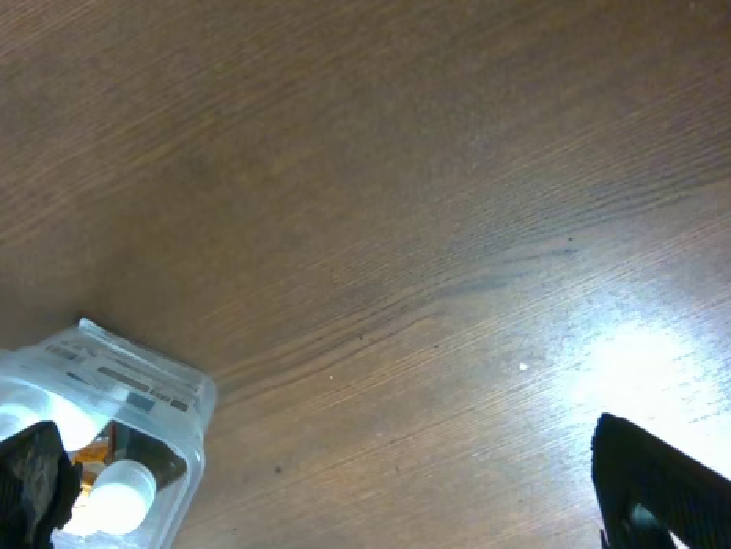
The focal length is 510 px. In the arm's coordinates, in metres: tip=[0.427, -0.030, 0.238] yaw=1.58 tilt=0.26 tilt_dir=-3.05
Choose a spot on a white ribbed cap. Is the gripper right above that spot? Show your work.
White ribbed cap: at (123, 491)
Where the gripper would land: (319, 253)
Offset right in the picture ≈ -0.099 m
Offset up in the picture ≈ -0.110 m
Picture right, in the arm's axes = (cos(yaw), sin(yaw)) = (cos(1.58), sin(1.58)) = (-0.009, 1.000)
Picture up, in the arm's axes = (-sin(yaw), cos(yaw)) = (-1.000, -0.009)
Move = offset right × picture right + offset up × picture up = -0.099 × (-0.009, 1.000) + (-0.110) × (-1.000, -0.009) = (0.111, -0.098) m
Goal = tip + move = (0.427, -0.030) + (0.111, -0.098) = (0.538, -0.128) m
Distance to move = √(0.111² + (-0.098)²) = 0.148 m
Lined up (within 0.02 m)? 0.148 ≥ 0.02, so no
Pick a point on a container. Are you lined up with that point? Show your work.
Container: at (120, 381)
Where the gripper would land: (319, 253)
Offset right in the picture ≈ -0.120 m
Offset up in the picture ≈ -0.073 m
Picture right, in the arm's axes = (cos(yaw), sin(yaw)) = (cos(1.58), sin(1.58)) = (-0.009, 1.000)
Picture up, in the arm's axes = (-sin(yaw), cos(yaw)) = (-1.000, -0.009)
Move = offset right × picture right + offset up × picture up = -0.120 × (-0.009, 1.000) + (-0.073) × (-1.000, -0.009) = (0.074, -0.119) m
Goal = tip + move = (0.427, -0.030) + (0.074, -0.119) = (0.501, -0.149) m
Distance to move = √(0.074² + (-0.119)²) = 0.140 m
Lined up (within 0.02 m)? 0.140 ≥ 0.02, so no
